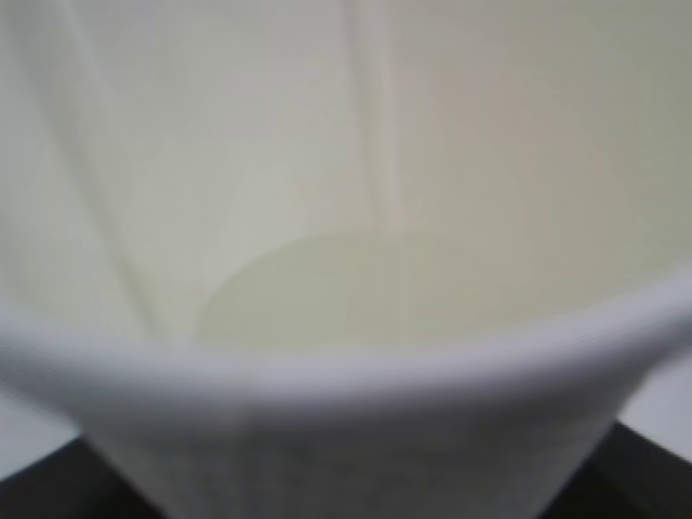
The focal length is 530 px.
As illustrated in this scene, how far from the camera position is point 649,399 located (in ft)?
0.830

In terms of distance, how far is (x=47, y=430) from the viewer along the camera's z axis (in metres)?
0.266
